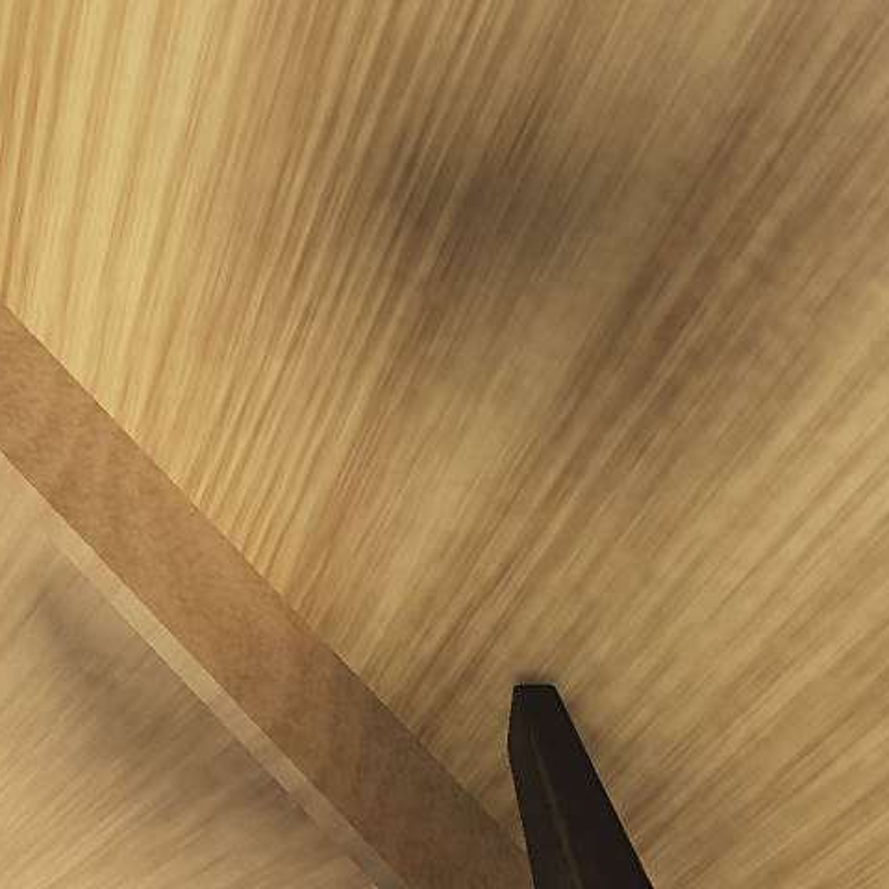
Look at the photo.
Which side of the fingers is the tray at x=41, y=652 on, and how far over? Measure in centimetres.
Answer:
3.8 left
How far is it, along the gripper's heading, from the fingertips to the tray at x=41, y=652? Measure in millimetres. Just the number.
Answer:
35
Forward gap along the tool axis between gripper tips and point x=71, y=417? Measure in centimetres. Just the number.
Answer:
2.4
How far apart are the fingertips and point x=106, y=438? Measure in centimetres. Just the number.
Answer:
4.1
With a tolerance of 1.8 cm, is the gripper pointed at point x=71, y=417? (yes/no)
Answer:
No
